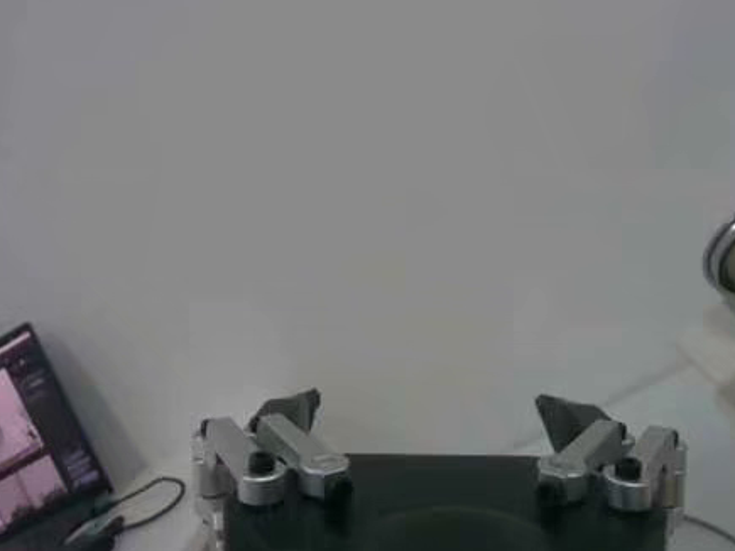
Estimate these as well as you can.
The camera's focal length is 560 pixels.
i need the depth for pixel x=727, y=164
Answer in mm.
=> ~602 mm
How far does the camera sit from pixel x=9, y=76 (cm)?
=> ~72.8 cm
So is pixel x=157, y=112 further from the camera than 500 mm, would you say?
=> Yes
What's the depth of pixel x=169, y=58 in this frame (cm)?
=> ~68.7 cm
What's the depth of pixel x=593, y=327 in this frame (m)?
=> ~0.667 m
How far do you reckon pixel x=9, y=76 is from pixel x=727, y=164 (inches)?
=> ~34.7 in
